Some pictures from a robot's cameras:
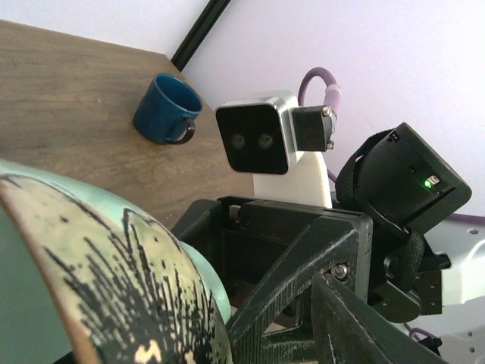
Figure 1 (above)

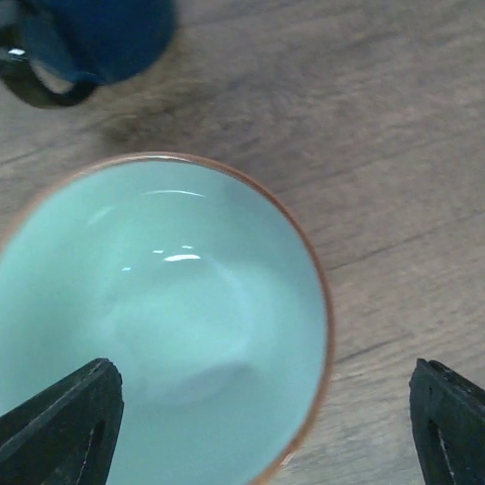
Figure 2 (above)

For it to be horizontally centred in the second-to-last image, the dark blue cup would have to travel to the right.
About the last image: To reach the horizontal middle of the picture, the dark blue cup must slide right.
